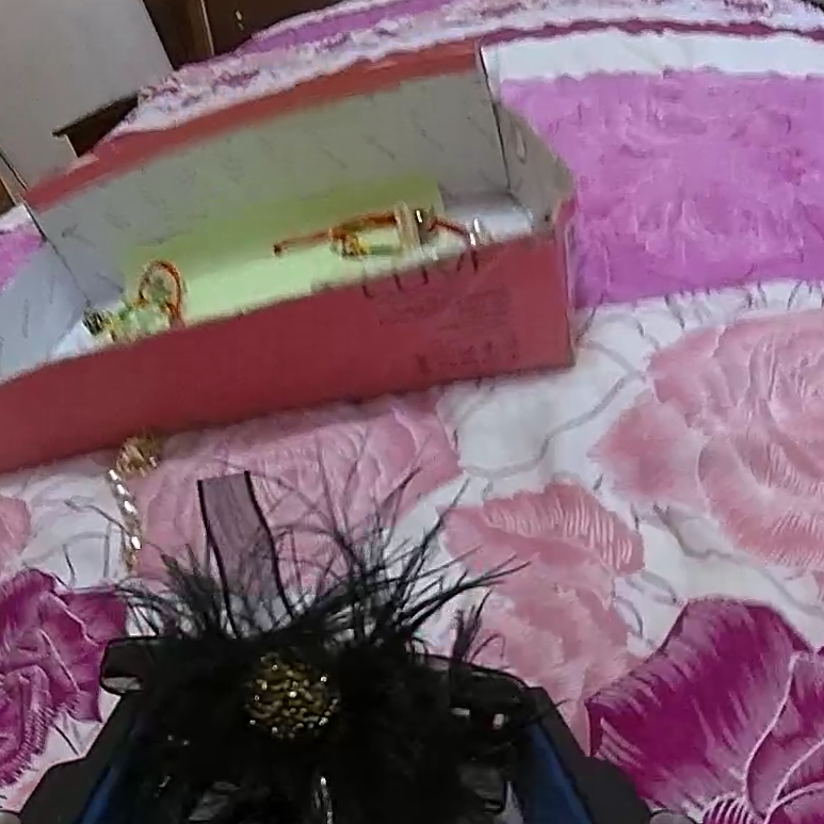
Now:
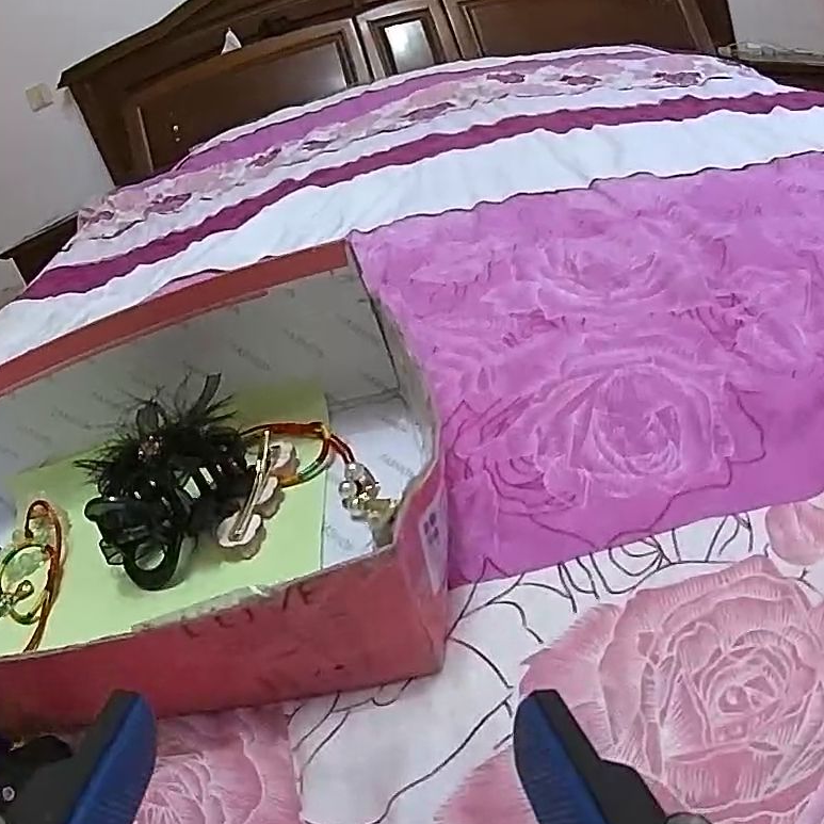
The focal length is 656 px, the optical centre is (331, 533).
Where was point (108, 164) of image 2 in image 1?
[167, 48]
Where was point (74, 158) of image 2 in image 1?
[132, 42]
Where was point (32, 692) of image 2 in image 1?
[175, 378]
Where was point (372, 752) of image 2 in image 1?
[522, 409]
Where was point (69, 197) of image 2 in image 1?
[127, 79]
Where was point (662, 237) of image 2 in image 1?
[734, 107]
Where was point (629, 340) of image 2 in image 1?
[710, 167]
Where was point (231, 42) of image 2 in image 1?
out of view
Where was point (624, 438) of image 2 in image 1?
[711, 224]
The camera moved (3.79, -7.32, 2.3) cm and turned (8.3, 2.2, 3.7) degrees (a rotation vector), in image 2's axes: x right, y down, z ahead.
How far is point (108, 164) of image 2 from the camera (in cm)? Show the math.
Same point in image 1: (167, 48)
Lens distortion: too large to triangulate
Depth by eye ≈ 178.0 cm
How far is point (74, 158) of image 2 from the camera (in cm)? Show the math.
Same point in image 1: (132, 42)
Lens distortion: too large to triangulate
Depth by eye ≈ 180.3 cm
